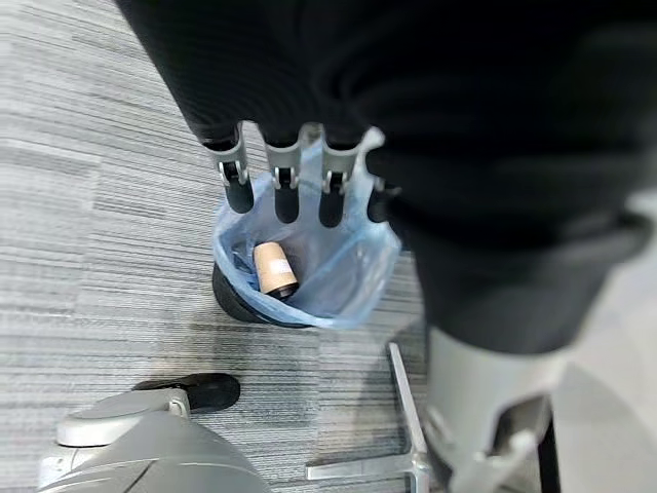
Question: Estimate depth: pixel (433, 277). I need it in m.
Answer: The depth is 0.065 m.

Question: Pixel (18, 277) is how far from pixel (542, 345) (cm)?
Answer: About 66.5 cm.

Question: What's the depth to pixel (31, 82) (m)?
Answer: Depth: 0.525 m.

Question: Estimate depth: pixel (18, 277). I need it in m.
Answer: 0.481 m, roughly.

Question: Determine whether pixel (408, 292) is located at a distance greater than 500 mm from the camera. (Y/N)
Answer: Y

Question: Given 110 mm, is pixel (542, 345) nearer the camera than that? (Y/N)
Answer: Y

